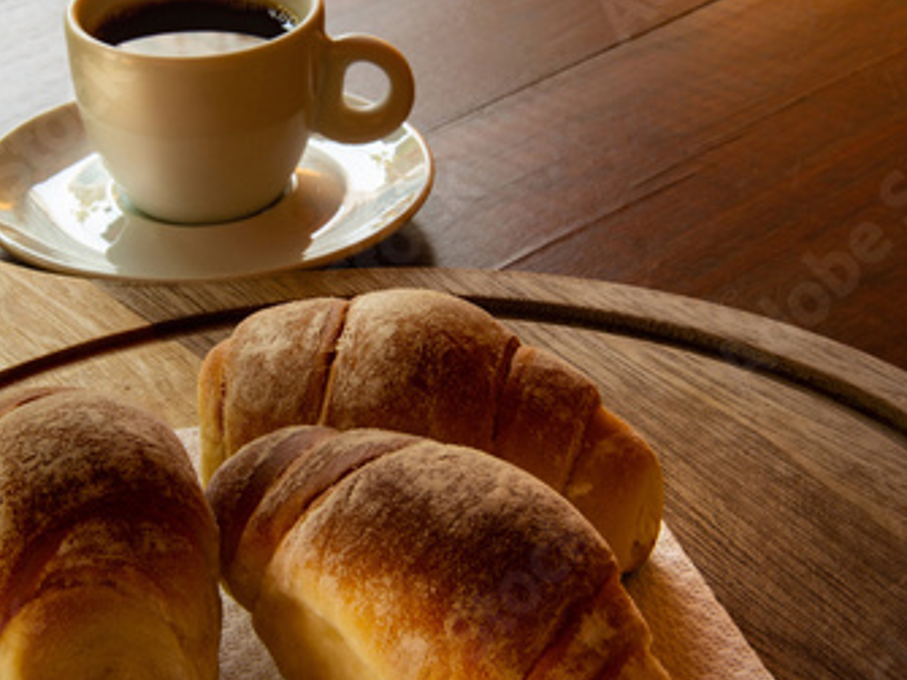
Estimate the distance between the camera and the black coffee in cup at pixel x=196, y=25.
That's 62.3 cm.
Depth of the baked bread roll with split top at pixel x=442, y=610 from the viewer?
41.2 cm or so.
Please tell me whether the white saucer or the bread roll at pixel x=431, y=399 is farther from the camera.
The white saucer is further away.
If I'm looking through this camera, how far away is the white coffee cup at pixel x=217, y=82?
It's about 58.1 cm away.
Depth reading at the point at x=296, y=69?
59.8 cm from the camera.
